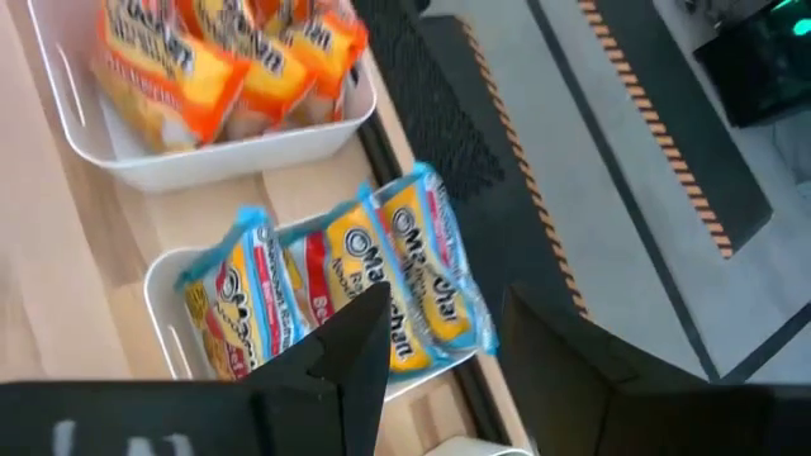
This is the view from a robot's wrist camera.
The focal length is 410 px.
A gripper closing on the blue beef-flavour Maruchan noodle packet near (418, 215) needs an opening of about 2 inches.
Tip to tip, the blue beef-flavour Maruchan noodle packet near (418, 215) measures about 5 inches.
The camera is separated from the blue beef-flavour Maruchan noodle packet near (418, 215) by 11 inches.
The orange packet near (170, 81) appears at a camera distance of 10 inches.
